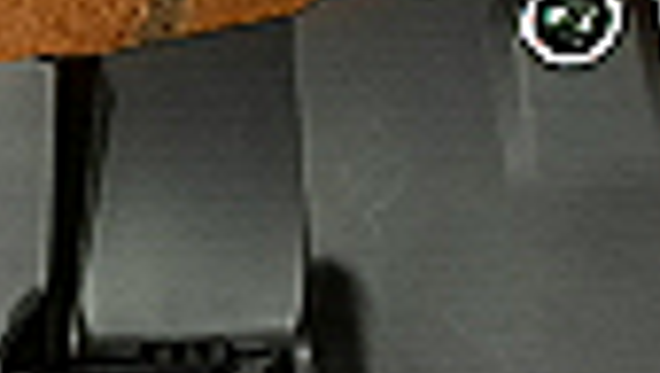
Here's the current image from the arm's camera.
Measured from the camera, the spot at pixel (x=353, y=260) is 433 millimetres away.
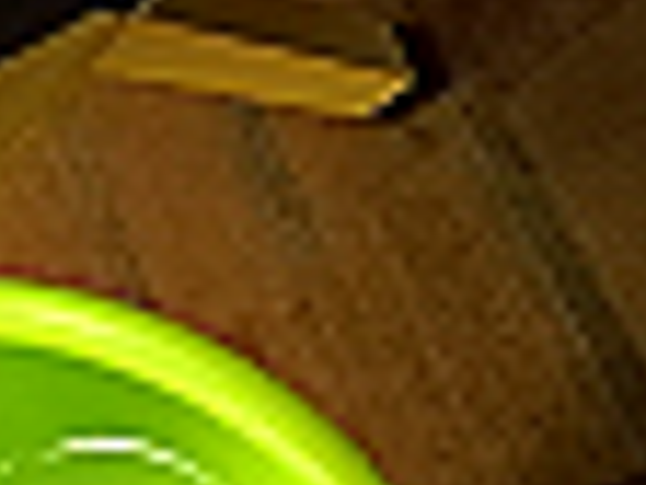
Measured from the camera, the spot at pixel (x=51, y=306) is 137 millimetres away.
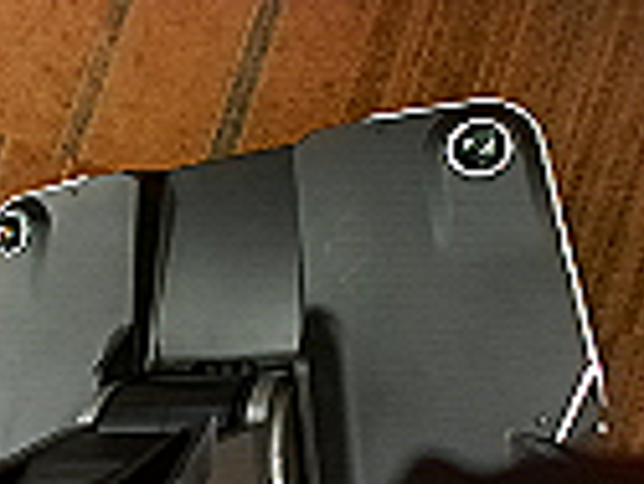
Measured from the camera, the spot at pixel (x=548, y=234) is 403 millimetres away.
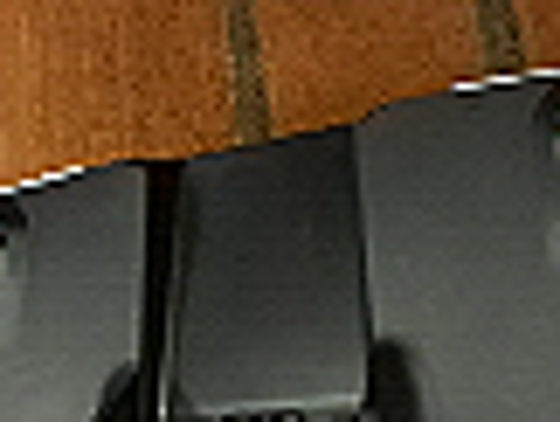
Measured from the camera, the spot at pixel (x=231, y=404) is 491 millimetres away.
